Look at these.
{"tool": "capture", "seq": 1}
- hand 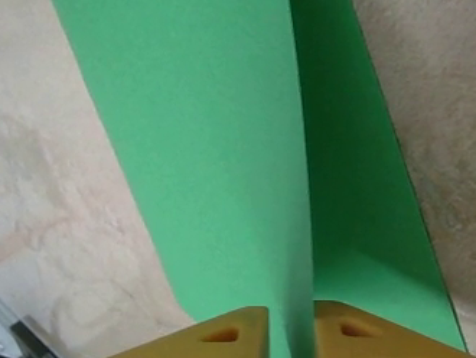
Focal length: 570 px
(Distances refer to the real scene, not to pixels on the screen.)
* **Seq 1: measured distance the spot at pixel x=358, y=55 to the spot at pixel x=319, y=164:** 24 millimeters
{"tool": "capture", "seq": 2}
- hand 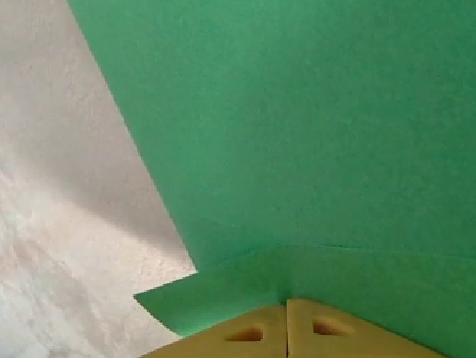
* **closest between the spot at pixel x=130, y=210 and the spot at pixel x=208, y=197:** The spot at pixel x=208, y=197
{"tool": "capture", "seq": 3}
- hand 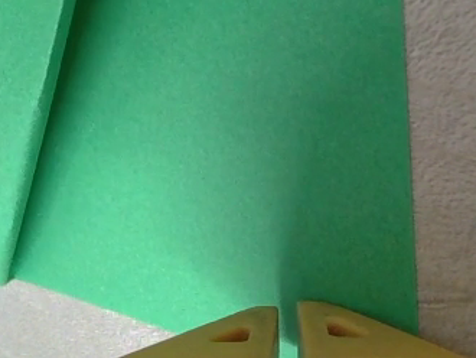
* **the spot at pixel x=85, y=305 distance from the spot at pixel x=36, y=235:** 22 millimeters
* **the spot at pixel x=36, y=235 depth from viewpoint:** 132 millimeters
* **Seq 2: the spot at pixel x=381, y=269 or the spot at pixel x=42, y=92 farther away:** The spot at pixel x=42, y=92
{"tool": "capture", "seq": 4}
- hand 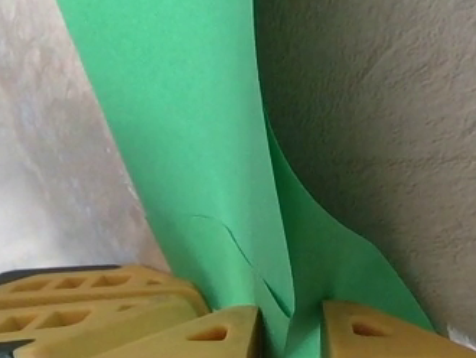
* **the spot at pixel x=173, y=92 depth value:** 120 millimeters
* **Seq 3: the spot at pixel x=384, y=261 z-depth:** 77 millimeters
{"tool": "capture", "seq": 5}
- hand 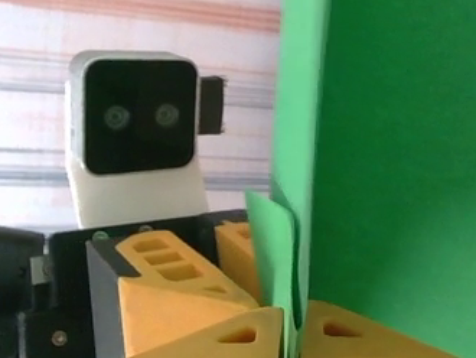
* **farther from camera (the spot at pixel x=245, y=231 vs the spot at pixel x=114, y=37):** The spot at pixel x=114, y=37
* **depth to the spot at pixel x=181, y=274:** 158 millimeters
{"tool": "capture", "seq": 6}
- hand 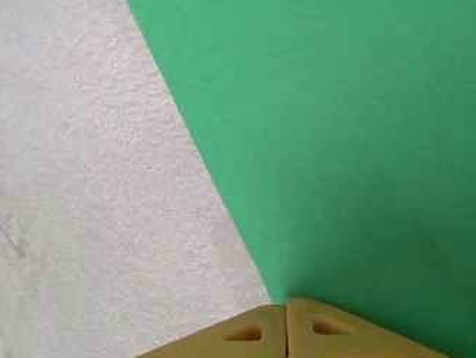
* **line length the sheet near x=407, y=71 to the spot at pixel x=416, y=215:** 19 millimeters
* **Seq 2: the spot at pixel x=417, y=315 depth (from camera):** 72 millimeters
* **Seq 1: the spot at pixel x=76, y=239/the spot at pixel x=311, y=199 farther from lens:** The spot at pixel x=76, y=239
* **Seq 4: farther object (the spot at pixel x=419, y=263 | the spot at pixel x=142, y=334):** The spot at pixel x=142, y=334
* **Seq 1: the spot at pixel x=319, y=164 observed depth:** 100 millimeters
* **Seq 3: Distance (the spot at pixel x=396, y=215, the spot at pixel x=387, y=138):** 11 millimeters
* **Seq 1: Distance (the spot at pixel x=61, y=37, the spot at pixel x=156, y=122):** 47 millimeters
